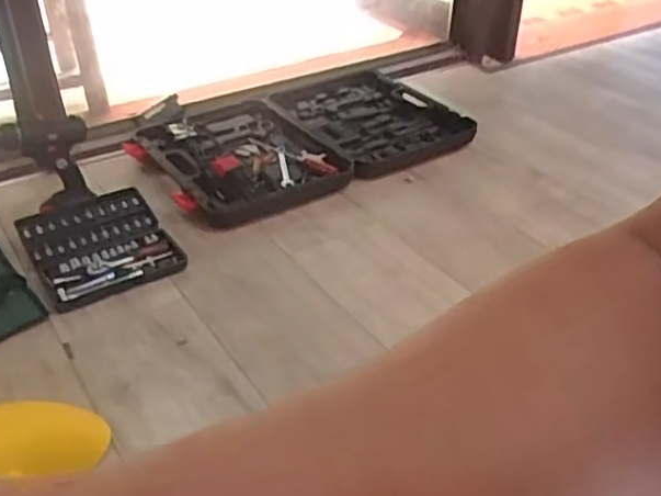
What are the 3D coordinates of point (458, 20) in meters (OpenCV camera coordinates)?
(0.374, -0.664, 2.078)

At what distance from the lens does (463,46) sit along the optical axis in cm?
210.5

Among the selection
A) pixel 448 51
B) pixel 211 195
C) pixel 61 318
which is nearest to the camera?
pixel 61 318

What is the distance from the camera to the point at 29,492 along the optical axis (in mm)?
172

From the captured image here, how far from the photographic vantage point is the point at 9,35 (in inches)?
48.48

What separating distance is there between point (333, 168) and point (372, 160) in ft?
0.31

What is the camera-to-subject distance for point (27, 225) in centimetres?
118.9

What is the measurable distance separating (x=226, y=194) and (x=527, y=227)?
0.57 m

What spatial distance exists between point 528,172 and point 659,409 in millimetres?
1309

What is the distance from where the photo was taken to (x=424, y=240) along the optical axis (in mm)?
1305

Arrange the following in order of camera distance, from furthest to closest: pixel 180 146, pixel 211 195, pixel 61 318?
pixel 180 146, pixel 211 195, pixel 61 318

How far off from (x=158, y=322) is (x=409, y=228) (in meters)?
0.49

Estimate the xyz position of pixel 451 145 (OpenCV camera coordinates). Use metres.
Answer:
(0.266, -0.227, 1.573)

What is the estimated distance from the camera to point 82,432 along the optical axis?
2.799 feet

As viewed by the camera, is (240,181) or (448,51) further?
(448,51)

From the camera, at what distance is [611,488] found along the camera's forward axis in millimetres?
229

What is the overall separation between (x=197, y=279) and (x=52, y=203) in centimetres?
32.4

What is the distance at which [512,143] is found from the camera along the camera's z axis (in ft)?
5.21

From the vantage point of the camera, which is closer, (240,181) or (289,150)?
(240,181)

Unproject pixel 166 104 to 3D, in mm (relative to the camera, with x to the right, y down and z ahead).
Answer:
(-350, -304, 1506)

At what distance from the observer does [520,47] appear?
2054mm

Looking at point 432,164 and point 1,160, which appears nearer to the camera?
point 1,160

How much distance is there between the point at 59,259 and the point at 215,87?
724 millimetres
